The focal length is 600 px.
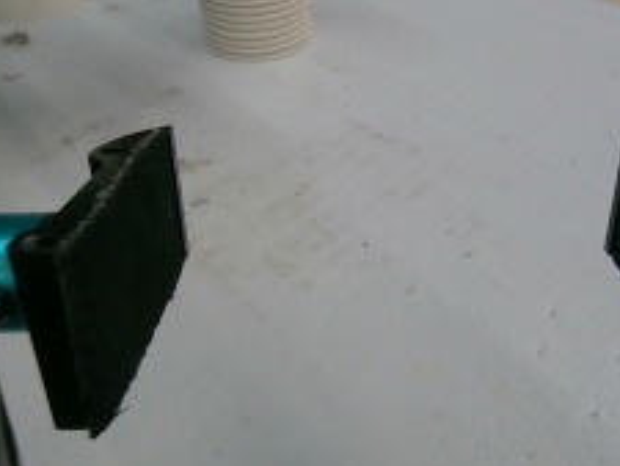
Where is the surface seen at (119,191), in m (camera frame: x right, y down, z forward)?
(-0.027, -0.006, 0.089)

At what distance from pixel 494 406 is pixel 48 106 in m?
0.297

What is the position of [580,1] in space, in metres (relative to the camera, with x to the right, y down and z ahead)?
(0.200, -0.171, 0.420)

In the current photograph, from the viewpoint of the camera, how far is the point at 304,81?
363 millimetres

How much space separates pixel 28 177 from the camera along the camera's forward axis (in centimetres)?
31.0

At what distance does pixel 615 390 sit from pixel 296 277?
126mm

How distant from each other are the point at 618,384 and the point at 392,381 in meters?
0.079

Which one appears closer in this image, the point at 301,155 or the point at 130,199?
the point at 130,199

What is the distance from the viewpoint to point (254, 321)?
0.236m

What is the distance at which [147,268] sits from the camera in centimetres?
9.8

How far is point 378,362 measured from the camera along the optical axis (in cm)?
22.0

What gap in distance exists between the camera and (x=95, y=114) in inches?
13.71

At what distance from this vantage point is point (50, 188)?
0.302 metres

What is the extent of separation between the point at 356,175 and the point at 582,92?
0.152 metres

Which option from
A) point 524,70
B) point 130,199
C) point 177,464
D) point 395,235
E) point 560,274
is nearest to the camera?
point 130,199

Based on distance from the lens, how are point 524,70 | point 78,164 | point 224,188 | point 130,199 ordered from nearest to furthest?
point 130,199 → point 224,188 → point 78,164 → point 524,70

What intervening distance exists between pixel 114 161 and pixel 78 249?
0.024 metres

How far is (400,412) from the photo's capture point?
8.09 inches

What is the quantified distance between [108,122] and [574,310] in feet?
0.853

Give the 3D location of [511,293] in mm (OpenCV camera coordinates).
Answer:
(81, 24, 237)

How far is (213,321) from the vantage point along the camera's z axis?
0.238 metres

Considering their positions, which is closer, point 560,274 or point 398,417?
point 398,417

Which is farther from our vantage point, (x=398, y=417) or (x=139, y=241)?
(x=398, y=417)
